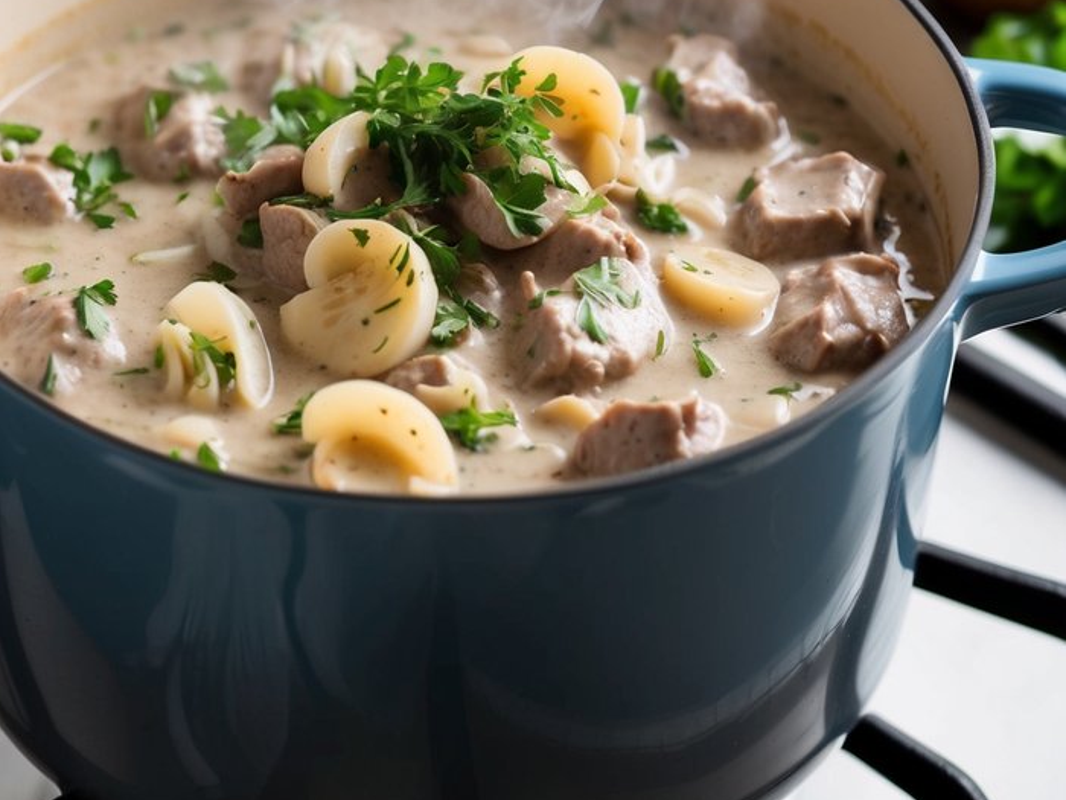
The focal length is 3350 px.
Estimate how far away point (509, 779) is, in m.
0.74
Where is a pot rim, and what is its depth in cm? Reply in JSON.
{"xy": [518, 496], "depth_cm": 69.2}
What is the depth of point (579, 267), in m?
0.84
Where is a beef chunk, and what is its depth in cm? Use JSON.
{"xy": [646, 436], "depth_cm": 77.8}
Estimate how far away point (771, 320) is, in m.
0.85
